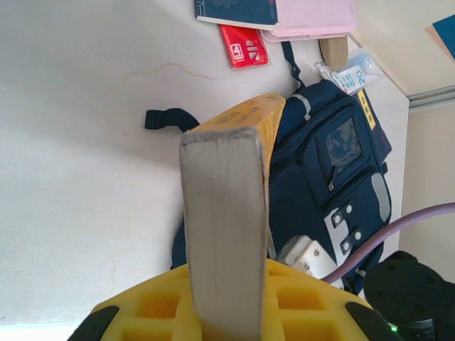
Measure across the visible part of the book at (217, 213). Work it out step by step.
Physical size ≈ 1.6 cm
Edges: (184, 210), (268, 219)
Apparent size = √((268 - 184)² + (219 - 210)²) = 84 px
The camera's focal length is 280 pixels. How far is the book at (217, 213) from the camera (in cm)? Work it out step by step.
Distance from the camera = focal length · physical size / apparent size = 280 · 1.6 / 84 = 5.3 cm
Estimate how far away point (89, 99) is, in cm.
30.2
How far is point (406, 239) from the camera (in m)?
0.760
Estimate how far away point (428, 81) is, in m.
0.771
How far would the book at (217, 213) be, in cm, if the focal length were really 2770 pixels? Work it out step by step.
Distance from the camera = focal length · physical size / apparent size = 2770 · 1.6 / 84 = 52.8 cm
